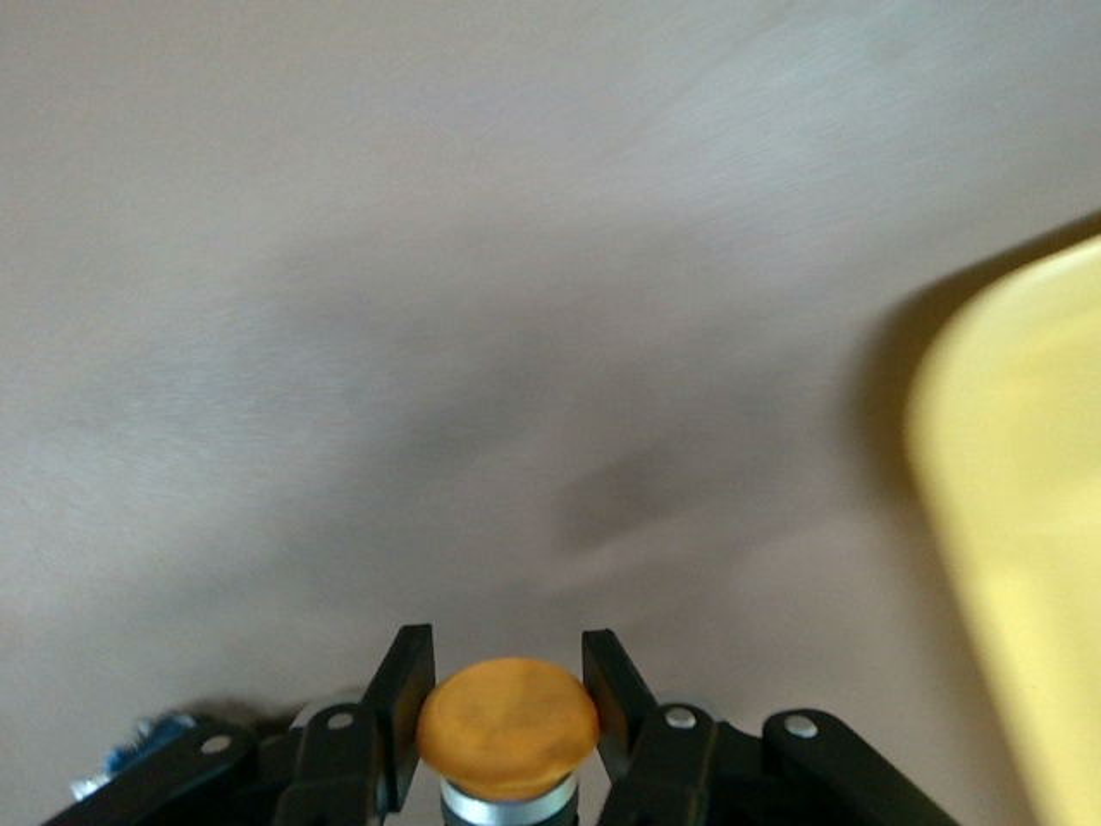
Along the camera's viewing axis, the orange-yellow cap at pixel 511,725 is 12.7 cm out.
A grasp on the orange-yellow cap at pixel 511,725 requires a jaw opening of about 3.2 cm.
